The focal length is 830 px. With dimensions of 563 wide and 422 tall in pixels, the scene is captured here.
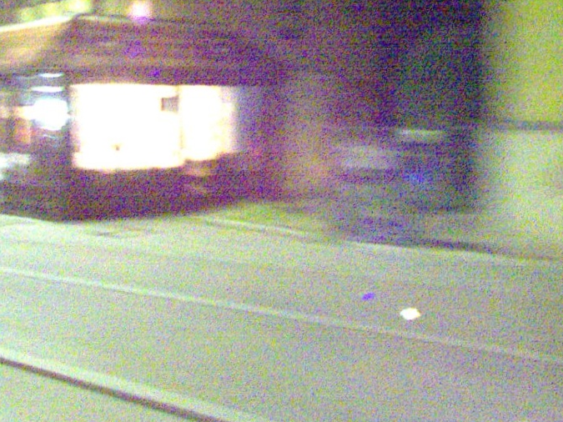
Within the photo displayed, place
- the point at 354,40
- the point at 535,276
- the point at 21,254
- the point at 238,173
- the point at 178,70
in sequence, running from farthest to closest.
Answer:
the point at 354,40 → the point at 238,173 → the point at 178,70 → the point at 21,254 → the point at 535,276

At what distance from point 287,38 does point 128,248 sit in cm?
1038

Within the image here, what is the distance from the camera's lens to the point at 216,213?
15.6 m

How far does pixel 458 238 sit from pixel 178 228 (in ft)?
16.9

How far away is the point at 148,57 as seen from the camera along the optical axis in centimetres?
1453

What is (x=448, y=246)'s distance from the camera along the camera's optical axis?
9847 mm

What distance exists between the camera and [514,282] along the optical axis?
7790mm

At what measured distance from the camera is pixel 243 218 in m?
15.3

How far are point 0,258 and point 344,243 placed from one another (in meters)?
4.17

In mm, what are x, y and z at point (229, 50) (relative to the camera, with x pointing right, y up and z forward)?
(-1041, 3096, 16341)

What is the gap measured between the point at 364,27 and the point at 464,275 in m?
14.9

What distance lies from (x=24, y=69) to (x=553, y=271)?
9.42 meters

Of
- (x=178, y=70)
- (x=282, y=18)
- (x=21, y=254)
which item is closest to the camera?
(x=21, y=254)

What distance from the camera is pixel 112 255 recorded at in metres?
10.1

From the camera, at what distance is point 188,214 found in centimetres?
1510

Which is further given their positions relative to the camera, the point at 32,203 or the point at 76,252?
the point at 32,203

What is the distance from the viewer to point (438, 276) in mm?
8084

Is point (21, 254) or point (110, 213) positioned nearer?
point (21, 254)

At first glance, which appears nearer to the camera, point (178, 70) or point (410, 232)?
point (410, 232)

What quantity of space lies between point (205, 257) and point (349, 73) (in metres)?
12.8

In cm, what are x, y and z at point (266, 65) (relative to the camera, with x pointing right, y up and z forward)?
(-32, 285, 1664)

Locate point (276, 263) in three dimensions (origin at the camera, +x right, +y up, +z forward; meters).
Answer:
(-0.08, -0.54, 8.93)

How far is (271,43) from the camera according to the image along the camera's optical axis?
759 inches
